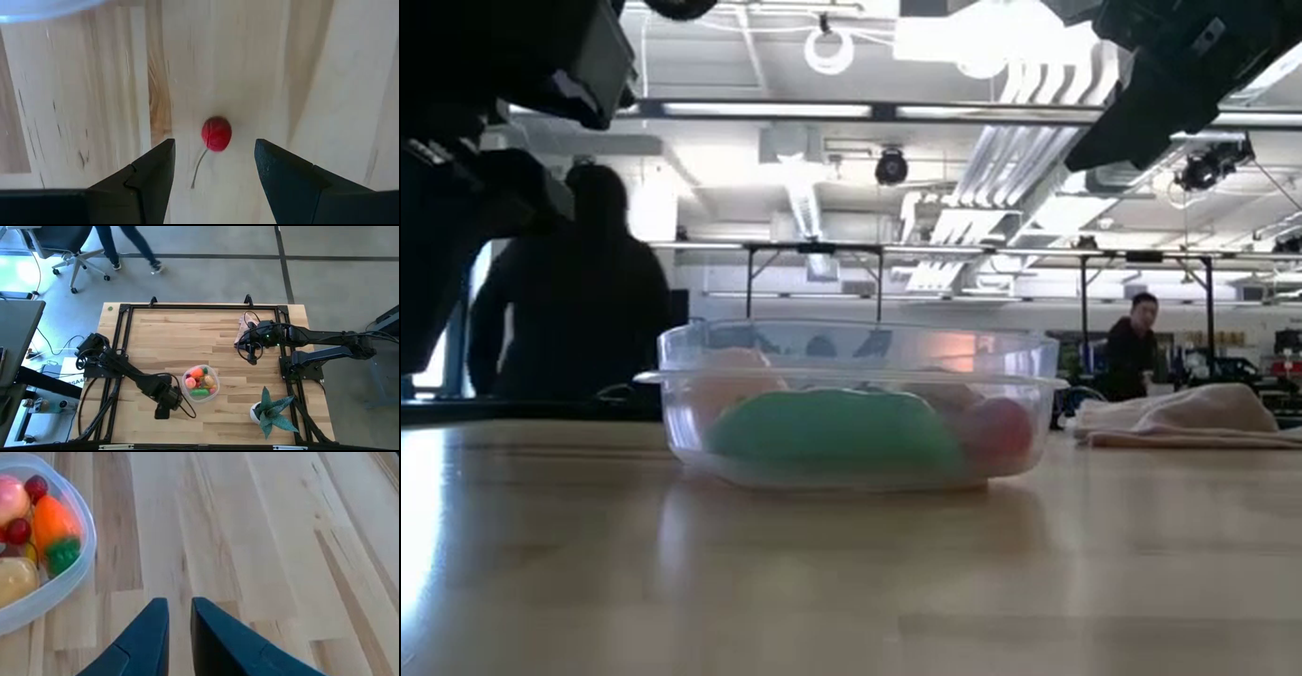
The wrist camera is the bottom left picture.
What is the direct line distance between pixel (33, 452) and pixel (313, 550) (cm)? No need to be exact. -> Straight line: 33cm.
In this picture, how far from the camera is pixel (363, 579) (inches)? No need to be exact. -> Maybe 14in.
